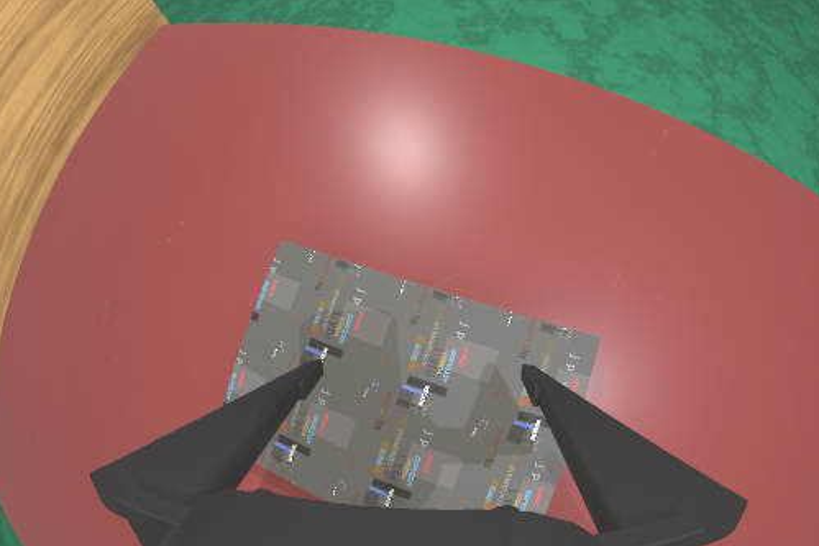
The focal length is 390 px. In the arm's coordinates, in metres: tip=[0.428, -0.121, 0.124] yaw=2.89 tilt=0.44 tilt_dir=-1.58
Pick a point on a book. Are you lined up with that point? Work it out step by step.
Book: at (406, 389)
Spot straight below the gripper: (438, 372)
Error right in the picture ≈ -0.017 m
Error up in the picture ≈ -0.010 m
Picture right, in the arm's axes = (cos(yaw), sin(yaw)) = (cos(2.89), sin(2.89)) = (-0.969, 0.249)
Picture up, in the arm's axes = (-sin(yaw), cos(yaw)) = (-0.249, -0.969)
Move = error right × picture right + error up × picture up = -0.017 × (-0.969, 0.249) + (-0.010) × (-0.249, -0.969) = (0.019, 0.005) m
Goal = tip + move = (0.428, -0.121) + (0.019, 0.005) = (0.447, -0.116) m
Length of the move = √(0.019² + 0.005²) = 0.01965 m
Lined up (within 0.02 m)? 0.01965 < 0.02, so yes
